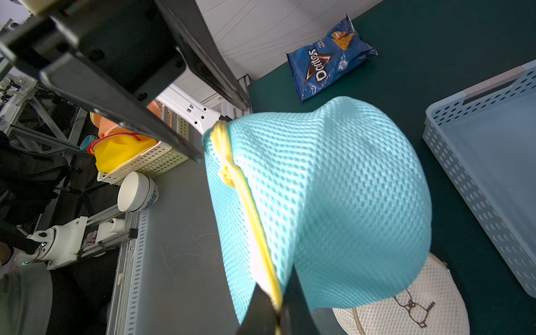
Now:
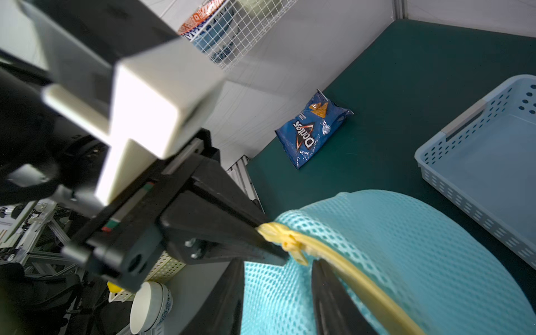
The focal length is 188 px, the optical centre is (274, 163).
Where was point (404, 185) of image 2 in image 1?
hidden
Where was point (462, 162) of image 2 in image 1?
[465, 131]
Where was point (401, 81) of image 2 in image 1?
[441, 30]
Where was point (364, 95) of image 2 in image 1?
[395, 37]
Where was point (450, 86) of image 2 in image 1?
[490, 49]
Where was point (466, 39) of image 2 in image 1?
out of view
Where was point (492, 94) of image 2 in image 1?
[534, 63]
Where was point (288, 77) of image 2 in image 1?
out of view
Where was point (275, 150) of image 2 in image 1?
[281, 77]
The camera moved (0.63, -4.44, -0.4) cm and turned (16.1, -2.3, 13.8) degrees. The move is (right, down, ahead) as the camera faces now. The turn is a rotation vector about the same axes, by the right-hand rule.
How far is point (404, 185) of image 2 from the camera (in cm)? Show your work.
Match in image 1: hidden, so can't triangulate
Depth by eye ≈ 41.1 cm
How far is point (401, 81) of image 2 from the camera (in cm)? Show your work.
Match in image 1: (441, 30)
Lens distortion: small, but non-square pixels can throw off triangulation
Depth by eye ≈ 53.8 cm
